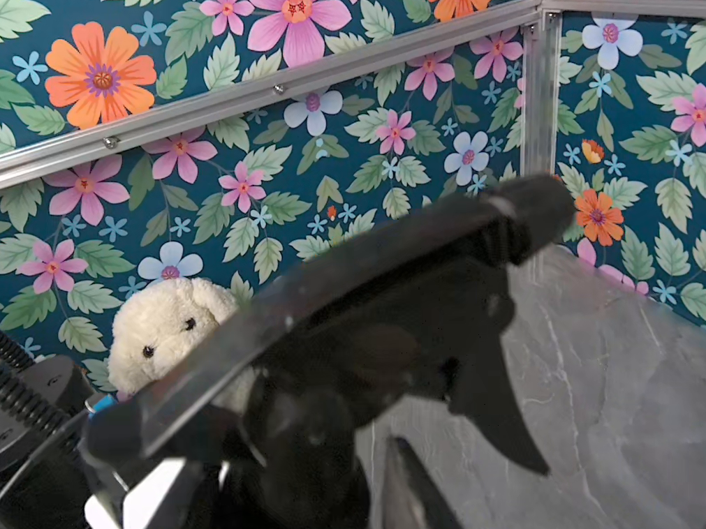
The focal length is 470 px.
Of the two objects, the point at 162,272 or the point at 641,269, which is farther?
the point at 641,269

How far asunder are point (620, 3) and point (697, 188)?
0.237 metres

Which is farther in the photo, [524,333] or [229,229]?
[524,333]

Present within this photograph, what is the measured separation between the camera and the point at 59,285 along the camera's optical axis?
55.9 centimetres

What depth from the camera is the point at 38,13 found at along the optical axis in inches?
16.55

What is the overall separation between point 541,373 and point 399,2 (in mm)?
496

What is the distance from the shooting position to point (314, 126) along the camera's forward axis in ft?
2.084

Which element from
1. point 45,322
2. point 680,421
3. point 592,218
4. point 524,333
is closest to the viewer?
point 45,322

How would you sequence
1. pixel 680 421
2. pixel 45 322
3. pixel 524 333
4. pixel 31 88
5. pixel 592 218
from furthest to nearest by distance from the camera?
pixel 592 218, pixel 524 333, pixel 680 421, pixel 45 322, pixel 31 88

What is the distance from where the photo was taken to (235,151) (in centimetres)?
59.4

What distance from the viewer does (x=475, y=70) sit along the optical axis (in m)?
0.723

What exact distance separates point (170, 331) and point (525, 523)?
0.412m

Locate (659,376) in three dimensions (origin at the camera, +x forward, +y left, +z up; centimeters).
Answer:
(66.3, -36.9, -12.2)

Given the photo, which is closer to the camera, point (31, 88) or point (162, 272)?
point (31, 88)

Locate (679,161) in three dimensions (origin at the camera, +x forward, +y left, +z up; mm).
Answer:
(654, -409, 128)

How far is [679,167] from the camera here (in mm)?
658

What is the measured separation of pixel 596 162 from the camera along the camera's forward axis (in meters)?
0.762

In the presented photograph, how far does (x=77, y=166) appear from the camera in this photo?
50.7 centimetres

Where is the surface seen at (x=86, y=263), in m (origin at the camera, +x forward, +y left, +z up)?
(0.564, 0.342, 0.001)

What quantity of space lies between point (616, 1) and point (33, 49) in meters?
0.696

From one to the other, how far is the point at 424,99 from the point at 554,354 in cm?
37.7

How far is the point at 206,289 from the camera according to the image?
559 mm

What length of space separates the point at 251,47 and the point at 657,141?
54.1 cm
